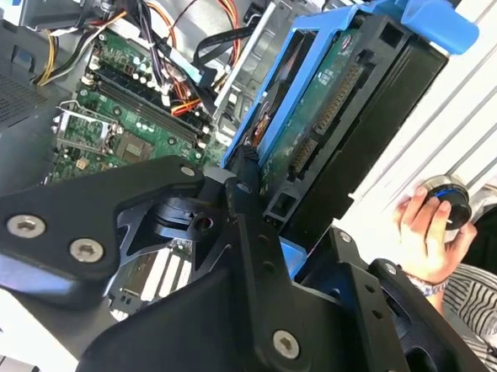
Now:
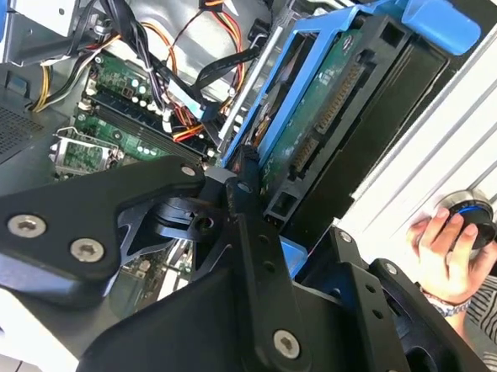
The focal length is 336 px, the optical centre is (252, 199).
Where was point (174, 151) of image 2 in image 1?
[171, 128]
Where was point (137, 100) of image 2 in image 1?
[138, 77]
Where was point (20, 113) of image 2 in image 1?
[25, 85]
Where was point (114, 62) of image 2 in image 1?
[116, 40]
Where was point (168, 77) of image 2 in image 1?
[168, 52]
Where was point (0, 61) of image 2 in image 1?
[16, 23]
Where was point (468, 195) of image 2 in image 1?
[447, 180]
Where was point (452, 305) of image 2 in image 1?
[431, 284]
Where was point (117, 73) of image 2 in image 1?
[119, 51]
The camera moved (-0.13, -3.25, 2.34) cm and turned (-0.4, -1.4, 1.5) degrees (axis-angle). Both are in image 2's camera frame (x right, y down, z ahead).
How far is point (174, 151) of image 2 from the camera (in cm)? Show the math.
Same point in image 1: (171, 128)
Lens distortion: small
Without the rotation = (171, 128) rotated by (0.4, 1.4, -1.5) degrees = (178, 128)
Disparity in y = 128 - 151 = -23 px
Pixels from centre = 128 - 199 = -71 px
Depth = (focal length · move down - pixels from centre · move ahead) / disparity = (336 · (-3.25) - (-71) · 2.34) / (-23) = (-1092 - (-166.14)) / (-23) = -925.86 / (-23) = 40.3 cm
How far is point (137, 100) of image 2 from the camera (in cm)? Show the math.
Same point in image 1: (138, 77)
Lens distortion: small
Without the rotation = (138, 77) rotated by (0.4, 1.4, -1.5) degrees = (144, 78)
Disparity in y = 78 - 100 = -22 px
Pixels from centre = 78 - 199 = -121 px
Depth = (focal length · move down - pixels from centre · move ahead) / disparity = (336 · (-3.25) - (-121) · 2.34) / (-22) = (-1092 - (-283.14)) / (-22) = -808.86 / (-22) = 36.8 cm
